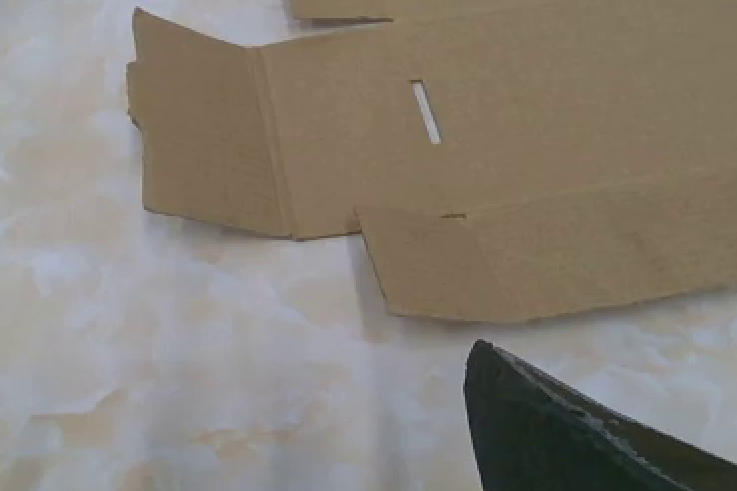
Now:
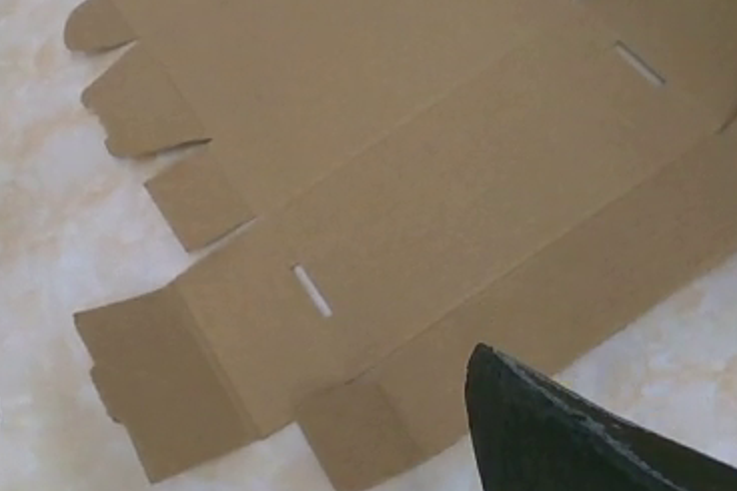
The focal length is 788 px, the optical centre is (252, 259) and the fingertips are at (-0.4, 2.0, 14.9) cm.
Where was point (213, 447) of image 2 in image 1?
[236, 215]
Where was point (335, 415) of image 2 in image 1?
[410, 235]
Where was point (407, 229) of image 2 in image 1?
[570, 90]
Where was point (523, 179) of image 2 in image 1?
[733, 91]
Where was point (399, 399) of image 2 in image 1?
[495, 254]
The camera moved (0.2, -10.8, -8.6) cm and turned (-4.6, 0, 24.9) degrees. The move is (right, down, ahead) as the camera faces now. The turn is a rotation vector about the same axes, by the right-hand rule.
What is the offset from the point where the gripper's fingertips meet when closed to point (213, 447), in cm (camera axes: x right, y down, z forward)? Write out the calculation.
Same point in image 1: (236, 215)
Lens distortion: small
Corrected for the turn = (236, 215) rotated by (4.6, 0, -24.9) degrees = (205, 164)
Parallax in y = 164 - 447 = -283 px
Pixels from centre = 164 - 259 = -95 px
Depth = (focal length · move down - pixels from centre · move ahead) / parallax = (788 · (-10.8) - (-95) · (-8.6)) / (-283) = (-8510.4 - 817) / (-283) = -9327.4 / (-283) = 33.0 cm
Right of the camera = (x - centre x) · depth / focal length = (213 - 252) · 33.0 / 788 = -1.6 cm
Down from the camera = (y - centre y) · depth / focal length = (447 - 259) · 33.0 / 788 = 7.9 cm
Offset = (right, down, depth) - fingertips = (-1.6, 7.9, 33.0) - (-0.4, 2.0, 14.9) = (-1.2, 5.9, 18.1) cm
Would the fingertips close on that exact spot? no
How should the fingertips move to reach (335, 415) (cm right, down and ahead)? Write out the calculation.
Same point in image 1: (410, 235)
Lens distortion: small
Corrected for the turn = (410, 235) rotated by (4.6, 0, -24.9) degrees = (373, 108)
Parallax in y = 108 - 415 = -307 px
Pixels from centre = 108 - 259 = -151 px
Depth = (focal length · move down - pixels from centre · move ahead) / parallax = (788 · (-10.8) - (-151) · (-8.6)) / (-307) = (-8510.4 - 1298.6) / (-307) = -9809 / (-307) = 32.0 cm
Right of the camera = (x - centre x) · depth / focal length = (335 - 252) · 32.0 / 788 = 3.4 cm
Down from the camera = (y - centre y) · depth / focal length = (415 - 259) · 32.0 / 788 = 6.3 cm
Offset = (right, down, depth) - fingertips = (3.4, 6.3, 32.0) - (-0.4, 2.0, 14.9) = (3.8, 4.3, 17.1) cm
Would the fingertips close on that exact spot? no
